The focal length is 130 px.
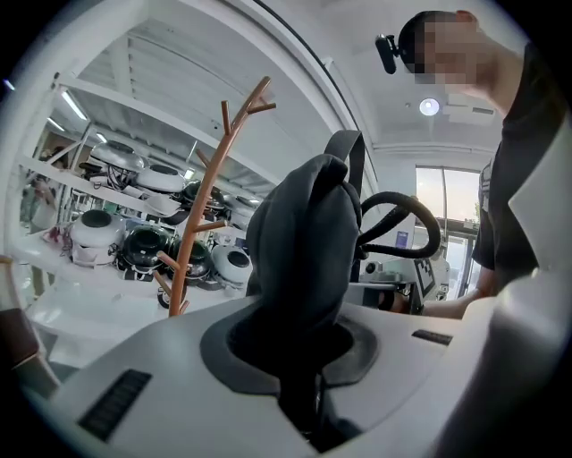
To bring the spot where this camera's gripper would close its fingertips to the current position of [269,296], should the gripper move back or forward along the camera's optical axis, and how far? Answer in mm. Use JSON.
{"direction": "back", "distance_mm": 30}

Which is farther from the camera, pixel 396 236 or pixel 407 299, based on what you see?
pixel 396 236

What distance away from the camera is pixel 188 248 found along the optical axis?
0.315m

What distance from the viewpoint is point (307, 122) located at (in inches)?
50.88

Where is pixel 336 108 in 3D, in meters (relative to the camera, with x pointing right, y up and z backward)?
(0.539, 1.337, -1.170)

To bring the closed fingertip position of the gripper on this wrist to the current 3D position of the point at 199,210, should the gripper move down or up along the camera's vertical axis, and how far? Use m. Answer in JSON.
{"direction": "up", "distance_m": 0.100}

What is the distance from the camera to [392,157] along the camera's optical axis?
10.965ft

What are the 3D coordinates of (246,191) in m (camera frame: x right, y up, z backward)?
(-0.484, 0.421, -1.496)

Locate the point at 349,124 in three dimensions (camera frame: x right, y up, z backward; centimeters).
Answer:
(74.2, 126.5, -133.2)

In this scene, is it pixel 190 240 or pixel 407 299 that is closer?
pixel 407 299

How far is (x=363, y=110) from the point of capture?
2.670 meters

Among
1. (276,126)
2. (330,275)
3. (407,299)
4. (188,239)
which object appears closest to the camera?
(330,275)

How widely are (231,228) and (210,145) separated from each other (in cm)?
49.0

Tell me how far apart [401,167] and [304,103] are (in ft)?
13.468

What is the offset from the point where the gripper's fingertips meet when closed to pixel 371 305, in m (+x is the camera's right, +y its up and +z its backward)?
(0.087, -0.035, -0.018)

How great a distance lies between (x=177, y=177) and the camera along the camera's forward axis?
2.172ft

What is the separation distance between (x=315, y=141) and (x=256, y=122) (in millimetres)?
858

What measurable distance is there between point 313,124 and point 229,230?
4.756 ft

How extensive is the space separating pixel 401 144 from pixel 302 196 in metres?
4.966

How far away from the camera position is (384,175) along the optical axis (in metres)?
3.427

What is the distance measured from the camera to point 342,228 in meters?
0.078

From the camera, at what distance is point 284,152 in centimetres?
217.9

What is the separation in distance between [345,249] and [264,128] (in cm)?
219.6

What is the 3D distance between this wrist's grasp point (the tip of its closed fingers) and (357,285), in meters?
0.075

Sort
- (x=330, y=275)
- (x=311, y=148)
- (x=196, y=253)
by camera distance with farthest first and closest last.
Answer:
(x=311, y=148)
(x=196, y=253)
(x=330, y=275)

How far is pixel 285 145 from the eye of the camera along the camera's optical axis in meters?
1.983

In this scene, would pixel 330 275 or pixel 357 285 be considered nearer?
pixel 330 275
